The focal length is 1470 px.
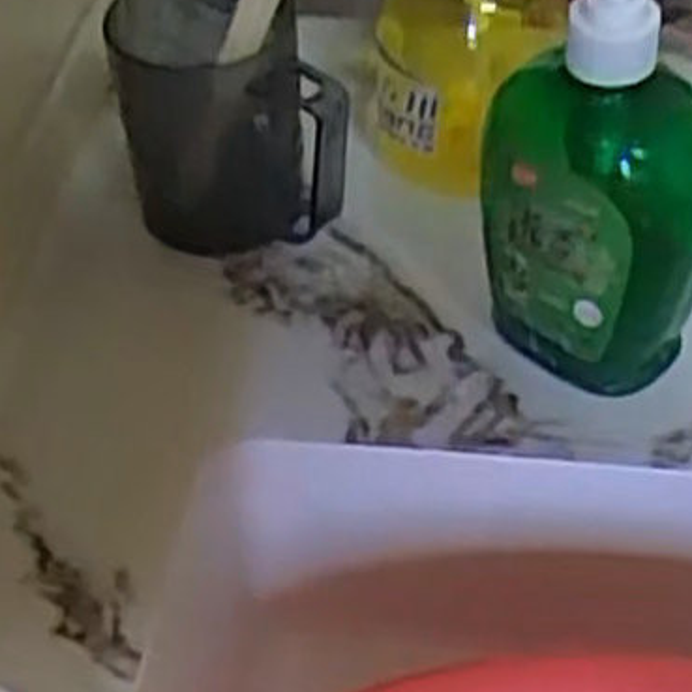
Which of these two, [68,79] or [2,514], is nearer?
[2,514]

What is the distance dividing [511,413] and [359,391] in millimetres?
62

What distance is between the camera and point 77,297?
626mm

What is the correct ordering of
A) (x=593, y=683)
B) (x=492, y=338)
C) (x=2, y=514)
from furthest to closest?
(x=492, y=338) > (x=2, y=514) > (x=593, y=683)

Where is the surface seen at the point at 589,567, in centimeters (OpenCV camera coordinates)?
(9.7, 8.8, 58.0)

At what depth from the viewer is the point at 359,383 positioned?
593 millimetres

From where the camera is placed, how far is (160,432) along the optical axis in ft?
1.902

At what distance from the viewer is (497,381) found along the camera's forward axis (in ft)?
1.927

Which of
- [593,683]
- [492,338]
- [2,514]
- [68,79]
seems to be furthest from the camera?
[68,79]

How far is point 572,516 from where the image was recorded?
0.570m

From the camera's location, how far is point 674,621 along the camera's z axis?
583mm

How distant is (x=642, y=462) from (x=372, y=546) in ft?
0.369

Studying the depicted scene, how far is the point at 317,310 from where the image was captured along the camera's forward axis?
63.3 cm

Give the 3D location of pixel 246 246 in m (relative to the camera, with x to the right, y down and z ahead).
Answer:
(-0.044, -0.044, 0.659)

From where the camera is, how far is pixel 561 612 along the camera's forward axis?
0.589m

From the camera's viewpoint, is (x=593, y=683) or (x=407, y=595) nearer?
(x=593, y=683)

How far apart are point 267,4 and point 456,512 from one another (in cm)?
22.5

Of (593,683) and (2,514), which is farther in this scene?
(2,514)

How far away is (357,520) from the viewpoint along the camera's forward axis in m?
0.581

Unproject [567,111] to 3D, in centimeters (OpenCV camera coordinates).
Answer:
(7.7, -8.1, 51.4)

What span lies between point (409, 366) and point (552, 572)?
101 mm

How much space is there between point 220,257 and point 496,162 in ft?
0.519

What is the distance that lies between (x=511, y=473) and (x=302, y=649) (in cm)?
11.8
